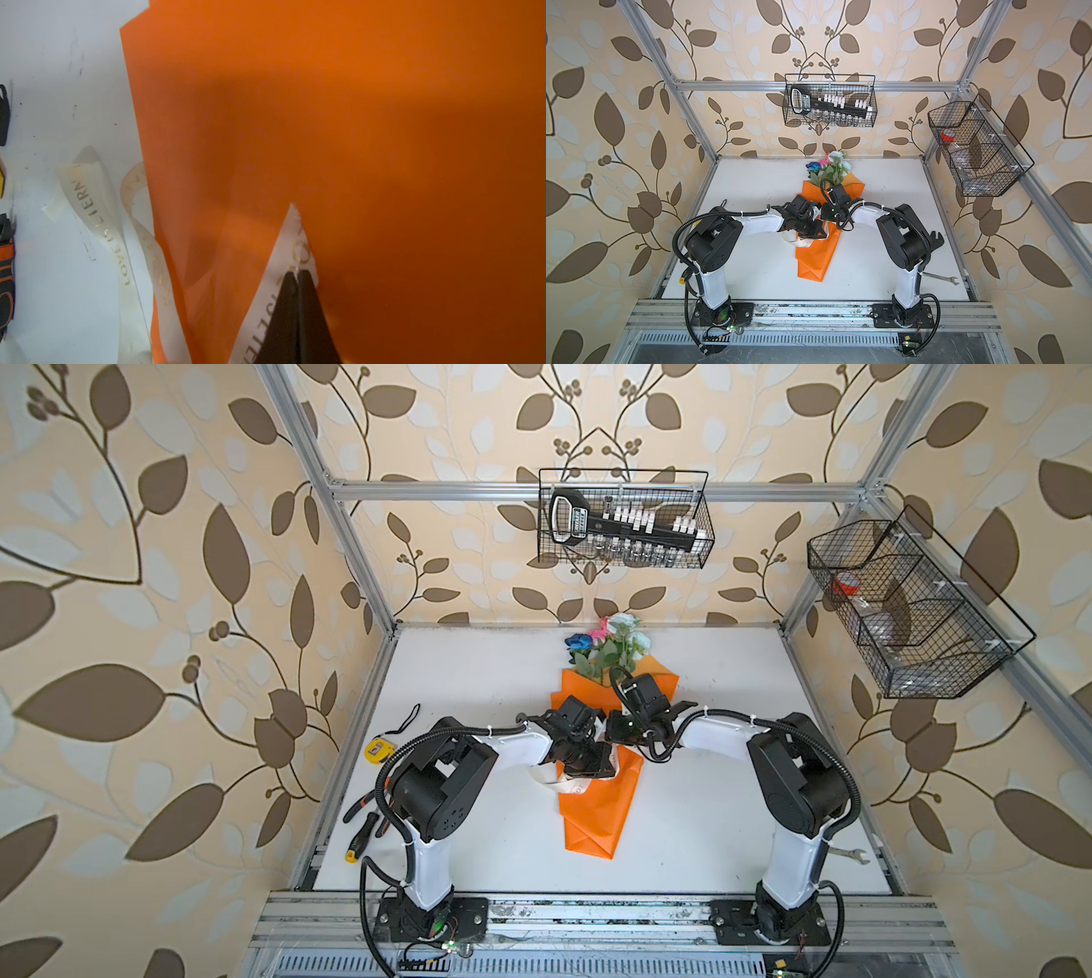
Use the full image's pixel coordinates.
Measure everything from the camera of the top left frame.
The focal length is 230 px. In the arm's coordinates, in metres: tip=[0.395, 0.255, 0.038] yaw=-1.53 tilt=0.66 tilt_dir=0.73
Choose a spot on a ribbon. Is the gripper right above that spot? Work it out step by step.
Ribbon: at (292, 247)
Where the gripper would land: (307, 269)
Gap right in the picture: about -0.009 m
Gap up in the picture: about 0.008 m
Picture right, in the arm's axes = (cos(yaw), sin(yaw)) = (cos(-1.53), sin(-1.53)) = (0.041, -0.999)
Picture up, in the arm's axes = (-sin(yaw), cos(yaw)) = (0.999, 0.041)
Move = gap right * picture right + gap up * picture up = -0.009 * (0.041, -0.999) + 0.008 * (0.999, 0.041) = (0.008, 0.009) m
Goal = tip + move = (0.395, 0.255) + (0.008, 0.009) = (0.403, 0.264) m
Distance to move = sqrt(0.008^2 + 0.009^2) = 0.012 m
Lined up (within 0.02 m)? 0.012 < 0.02, so yes
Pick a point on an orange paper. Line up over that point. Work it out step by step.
Orange paper: at (424, 93)
Where the gripper would land: (307, 269)
Gap right in the picture: about 0.048 m
Gap up in the picture: about 0.068 m
Picture right, in the arm's axes = (cos(yaw), sin(yaw)) = (cos(-1.53), sin(-1.53)) = (0.041, -0.999)
Picture up, in the arm's axes = (-sin(yaw), cos(yaw)) = (0.999, 0.041)
Move = gap right * picture right + gap up * picture up = 0.048 * (0.041, -0.999) + 0.068 * (0.999, 0.041) = (0.070, -0.045) m
Goal = tip + move = (0.395, 0.255) + (0.070, -0.045) = (0.465, 0.210) m
Distance to move = sqrt(0.070^2 + (-0.045)^2) = 0.083 m
Lined up before the move (within 0.02 m)? 0.083 >= 0.02, so no
